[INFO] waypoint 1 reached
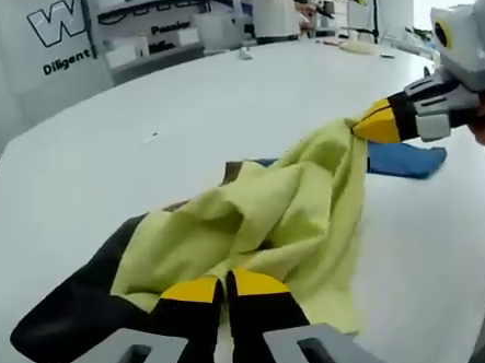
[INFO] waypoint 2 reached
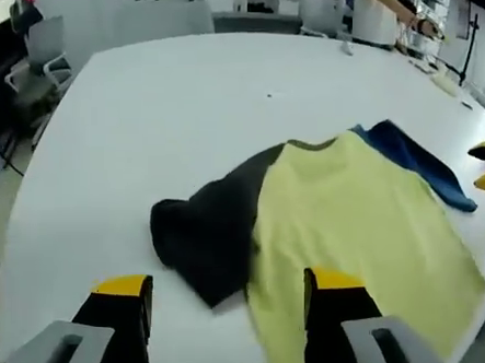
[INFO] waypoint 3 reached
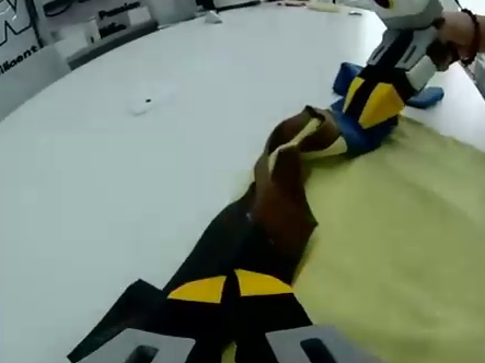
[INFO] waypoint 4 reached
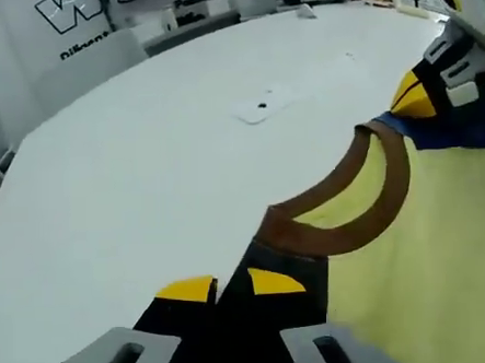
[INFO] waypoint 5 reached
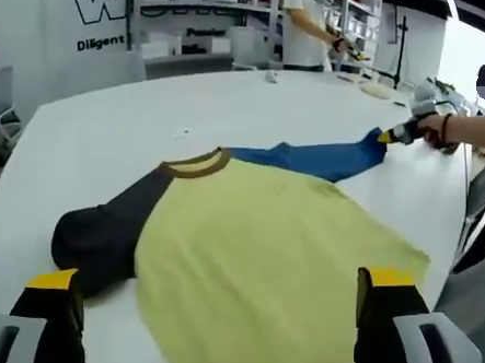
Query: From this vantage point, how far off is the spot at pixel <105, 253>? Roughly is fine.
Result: 227 mm
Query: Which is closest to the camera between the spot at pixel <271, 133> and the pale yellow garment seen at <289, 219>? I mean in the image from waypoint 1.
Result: the pale yellow garment seen at <289, 219>
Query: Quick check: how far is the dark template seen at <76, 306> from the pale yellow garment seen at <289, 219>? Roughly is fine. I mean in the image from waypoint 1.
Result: 192 mm
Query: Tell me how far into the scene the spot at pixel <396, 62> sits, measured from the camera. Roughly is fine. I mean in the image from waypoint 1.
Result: 902 mm
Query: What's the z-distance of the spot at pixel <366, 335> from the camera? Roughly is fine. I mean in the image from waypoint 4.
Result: 85 mm
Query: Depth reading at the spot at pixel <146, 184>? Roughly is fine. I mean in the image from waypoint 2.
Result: 280 mm
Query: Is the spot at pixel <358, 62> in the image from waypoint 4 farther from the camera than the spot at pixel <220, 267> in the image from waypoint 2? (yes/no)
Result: yes
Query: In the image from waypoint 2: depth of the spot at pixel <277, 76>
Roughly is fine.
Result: 534 mm
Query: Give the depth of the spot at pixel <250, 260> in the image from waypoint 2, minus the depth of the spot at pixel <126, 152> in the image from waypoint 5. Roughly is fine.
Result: -225 mm
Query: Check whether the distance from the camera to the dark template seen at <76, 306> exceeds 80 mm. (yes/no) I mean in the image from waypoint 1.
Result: yes
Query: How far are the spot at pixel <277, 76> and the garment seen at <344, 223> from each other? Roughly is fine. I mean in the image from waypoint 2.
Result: 415 mm
